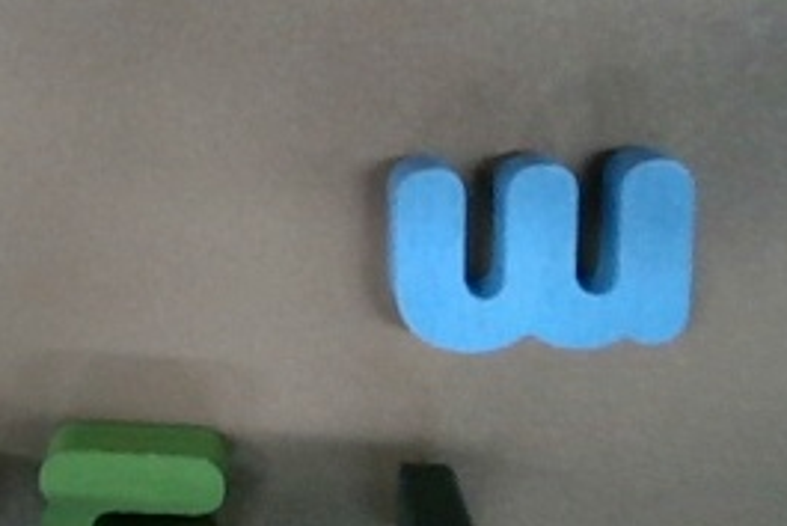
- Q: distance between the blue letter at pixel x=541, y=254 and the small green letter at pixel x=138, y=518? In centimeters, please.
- 6.5 cm.
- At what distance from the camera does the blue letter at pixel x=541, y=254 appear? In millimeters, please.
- 140 mm.
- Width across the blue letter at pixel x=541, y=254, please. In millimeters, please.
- 23 mm.
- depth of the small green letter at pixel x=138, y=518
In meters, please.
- 0.155 m.
